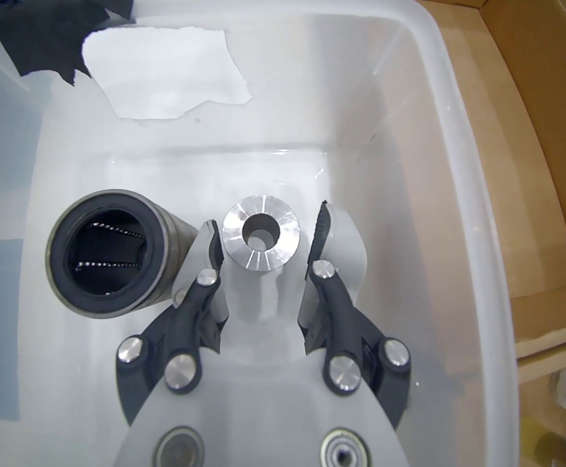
Kindly provide the distance between pixel (150, 68) and pixel (66, 343).
A: 101 mm B: 33 mm C: 174 mm D: 58 mm
C
Kindly provide the distance between pixel (200, 181) and pixel (437, 39).
A: 294 mm B: 1080 mm C: 564 mm D: 154 mm
D
Kindly provide the distance between pixel (345, 49) and pixel (136, 175).
A: 160 mm B: 301 mm C: 85 mm D: 45 mm
A
Does the camera see pixel (150, 68) at a greater distance than pixel (66, 343)?
A: No B: Yes
A
